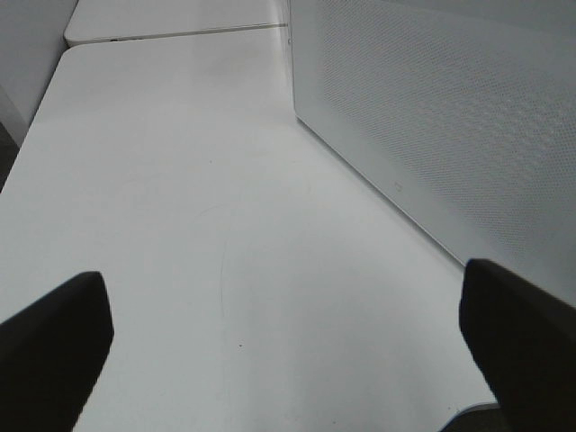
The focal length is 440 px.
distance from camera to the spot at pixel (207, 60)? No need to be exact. Approx. 65 cm
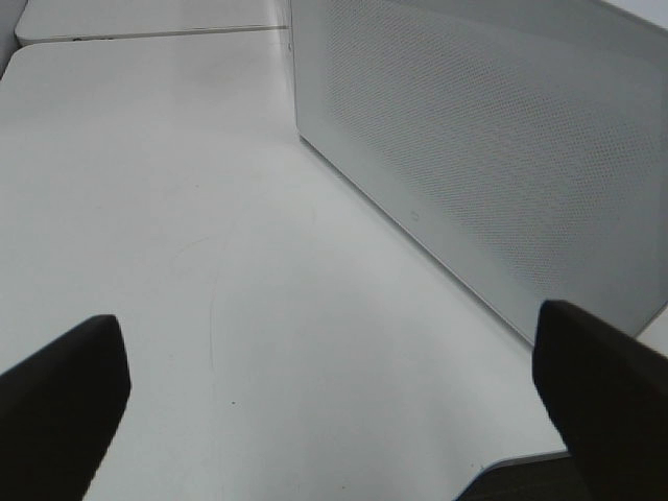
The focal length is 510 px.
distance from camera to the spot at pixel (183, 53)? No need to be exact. Approx. 65 cm
